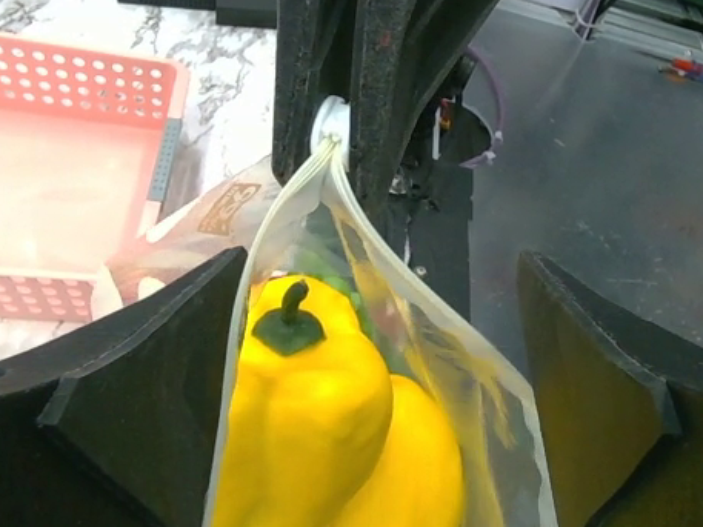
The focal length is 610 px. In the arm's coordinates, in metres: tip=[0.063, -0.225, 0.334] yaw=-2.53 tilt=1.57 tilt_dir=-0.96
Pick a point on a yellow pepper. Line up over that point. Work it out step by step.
Yellow pepper: pixel (309, 403)
Spot straight below the gripper: (273, 524)
Gap right in the picture ~ -0.011 m (measured parallel to the ground, though from here the point appears right of the landing spot)
Gap up in the picture ~ -0.026 m (measured parallel to the ground, though from here the point appears above the landing spot)
Picture right, in the arm's axes = (cos(yaw), sin(yaw)) = (cos(-2.53), sin(-2.53)) = (-0.819, -0.574)
Picture up, in the arm's axes = (-sin(yaw), cos(yaw)) = (0.574, -0.819)
Move = gap right * picture right + gap up * picture up = -0.011 * (-0.819, -0.574) + (-0.026) * (0.574, -0.819) = (-0.006, 0.028) m
Goal = tip + move = (0.063, -0.225) + (-0.006, 0.028) = (0.057, -0.197) m
Length of the move = sqrt((-0.006)**2 + 0.028**2) = 0.029 m
Lined up before the move (within 0.02 m)? 0.029 >= 0.02, so no
